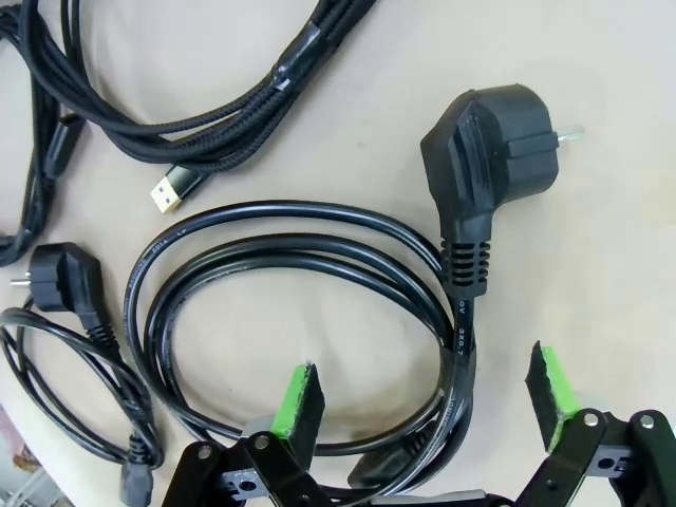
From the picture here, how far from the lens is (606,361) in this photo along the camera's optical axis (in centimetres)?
14.8

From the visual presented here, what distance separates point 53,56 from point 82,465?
0.345 m

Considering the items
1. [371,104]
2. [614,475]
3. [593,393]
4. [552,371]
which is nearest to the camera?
[614,475]

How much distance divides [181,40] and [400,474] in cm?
21.2

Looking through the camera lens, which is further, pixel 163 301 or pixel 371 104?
pixel 163 301

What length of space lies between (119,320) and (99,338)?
0.69 inches

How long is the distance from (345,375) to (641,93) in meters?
0.181

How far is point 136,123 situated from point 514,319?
18.8 cm

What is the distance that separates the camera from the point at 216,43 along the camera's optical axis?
0.133 m

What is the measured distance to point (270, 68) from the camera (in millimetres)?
134

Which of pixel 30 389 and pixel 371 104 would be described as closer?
pixel 371 104

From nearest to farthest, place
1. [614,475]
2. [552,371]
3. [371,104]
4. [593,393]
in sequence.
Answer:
[614,475] < [552,371] < [371,104] < [593,393]

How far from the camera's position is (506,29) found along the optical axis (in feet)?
0.373

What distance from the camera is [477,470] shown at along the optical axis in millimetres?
182

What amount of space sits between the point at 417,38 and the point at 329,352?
13.5 centimetres

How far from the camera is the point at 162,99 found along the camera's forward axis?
0.144 m

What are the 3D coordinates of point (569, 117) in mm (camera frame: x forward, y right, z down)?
(120, 87, -54)

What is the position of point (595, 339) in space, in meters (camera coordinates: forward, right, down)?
(0.146, 0.117, 0.036)

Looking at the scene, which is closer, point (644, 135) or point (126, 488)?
point (644, 135)

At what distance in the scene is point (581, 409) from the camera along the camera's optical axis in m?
0.087

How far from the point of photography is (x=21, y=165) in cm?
17.0

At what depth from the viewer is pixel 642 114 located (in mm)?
111

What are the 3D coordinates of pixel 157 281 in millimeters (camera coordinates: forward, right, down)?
(175, -90, 11)
